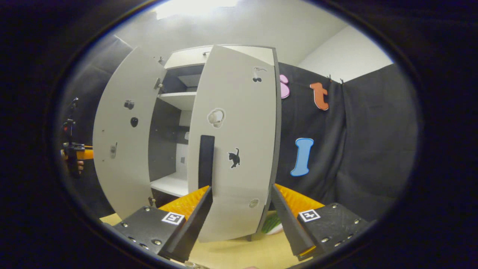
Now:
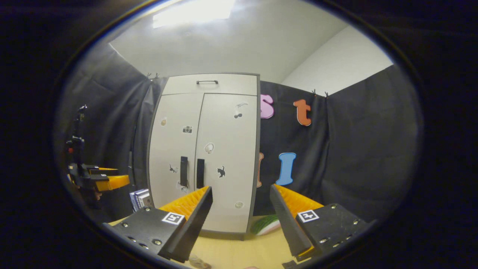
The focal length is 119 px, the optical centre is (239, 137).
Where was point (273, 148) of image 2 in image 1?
[289, 132]
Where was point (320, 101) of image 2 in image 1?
[336, 87]
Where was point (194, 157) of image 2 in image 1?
[197, 137]
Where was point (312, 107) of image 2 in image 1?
[328, 91]
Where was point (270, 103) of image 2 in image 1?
[285, 83]
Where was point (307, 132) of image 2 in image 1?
[325, 117]
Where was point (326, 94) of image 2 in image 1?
[341, 81]
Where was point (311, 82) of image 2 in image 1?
[326, 68]
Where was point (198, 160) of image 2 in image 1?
[202, 138]
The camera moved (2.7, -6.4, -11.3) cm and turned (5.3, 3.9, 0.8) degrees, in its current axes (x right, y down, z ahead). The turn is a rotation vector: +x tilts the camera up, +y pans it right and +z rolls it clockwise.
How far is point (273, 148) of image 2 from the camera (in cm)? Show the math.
In image 1: (289, 132)
Lens distortion: small
With the camera's turn undone = (289, 132) rotated by (-5.3, -3.9, -0.8) degrees = (280, 142)
Disparity in x = 280 - 273 = 7 px, too small to triangulate
Estimated depth: about 90.8 cm
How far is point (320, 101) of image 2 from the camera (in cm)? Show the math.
In image 1: (336, 87)
Lens distortion: too large to triangulate
Estimated depth: about 103.9 cm
